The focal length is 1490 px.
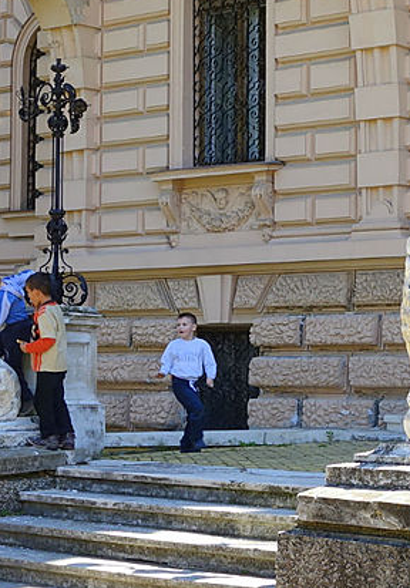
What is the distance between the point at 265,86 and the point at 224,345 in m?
3.20

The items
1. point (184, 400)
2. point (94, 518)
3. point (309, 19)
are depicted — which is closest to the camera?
point (94, 518)

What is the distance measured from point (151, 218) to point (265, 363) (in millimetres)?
2725

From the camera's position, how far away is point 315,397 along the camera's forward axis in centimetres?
1675

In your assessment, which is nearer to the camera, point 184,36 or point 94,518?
point 94,518

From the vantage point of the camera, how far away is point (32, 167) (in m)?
21.2

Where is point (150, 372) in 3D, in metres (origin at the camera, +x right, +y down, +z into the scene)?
(-0.67, 0.96, 18.40)

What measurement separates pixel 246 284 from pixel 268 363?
108 cm

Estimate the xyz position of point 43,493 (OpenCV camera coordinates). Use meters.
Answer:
(-1.24, 1.53, 11.60)

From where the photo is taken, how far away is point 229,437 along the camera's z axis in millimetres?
15760

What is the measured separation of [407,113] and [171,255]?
3621mm

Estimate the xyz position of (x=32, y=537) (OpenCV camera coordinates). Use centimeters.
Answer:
(-125, 176, 1098)

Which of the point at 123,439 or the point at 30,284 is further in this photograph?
the point at 123,439

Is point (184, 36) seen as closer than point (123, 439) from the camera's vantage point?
No

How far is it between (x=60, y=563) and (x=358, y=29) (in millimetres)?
8230

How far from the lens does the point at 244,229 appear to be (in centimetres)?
1768

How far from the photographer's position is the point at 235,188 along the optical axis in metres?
17.8

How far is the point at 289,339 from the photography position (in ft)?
56.0

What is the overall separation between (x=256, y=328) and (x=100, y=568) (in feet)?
25.2

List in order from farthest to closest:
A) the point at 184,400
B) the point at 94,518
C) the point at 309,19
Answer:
the point at 309,19 > the point at 184,400 > the point at 94,518

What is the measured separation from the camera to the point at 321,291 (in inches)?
663

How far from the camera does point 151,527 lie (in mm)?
10517

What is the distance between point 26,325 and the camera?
43.1ft
